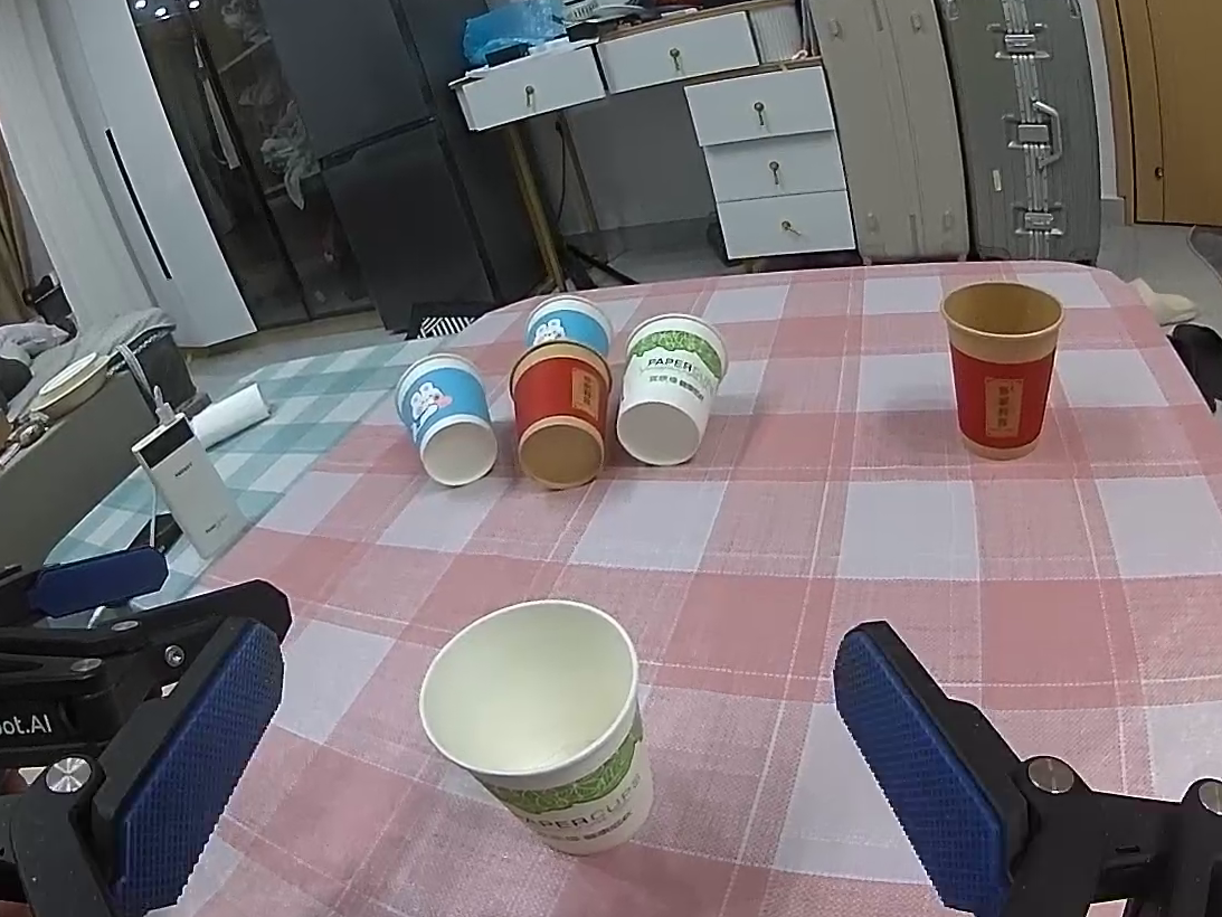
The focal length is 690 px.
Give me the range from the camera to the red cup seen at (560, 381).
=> 0.456 meters
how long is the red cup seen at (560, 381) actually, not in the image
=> 0.104 meters
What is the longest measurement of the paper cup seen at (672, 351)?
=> 0.105 meters
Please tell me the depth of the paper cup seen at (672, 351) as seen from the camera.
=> 0.442 meters
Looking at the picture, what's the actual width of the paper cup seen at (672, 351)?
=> 0.060 meters
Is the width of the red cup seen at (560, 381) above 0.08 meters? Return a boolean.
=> false
